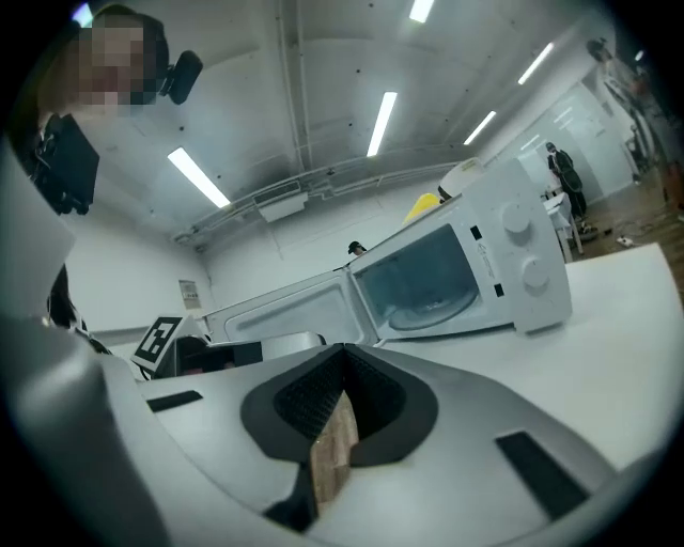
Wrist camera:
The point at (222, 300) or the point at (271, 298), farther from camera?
The point at (222, 300)
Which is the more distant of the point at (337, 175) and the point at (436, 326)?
The point at (337, 175)
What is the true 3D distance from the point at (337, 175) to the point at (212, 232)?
295 cm
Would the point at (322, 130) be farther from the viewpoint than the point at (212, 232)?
No
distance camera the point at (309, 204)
347 cm
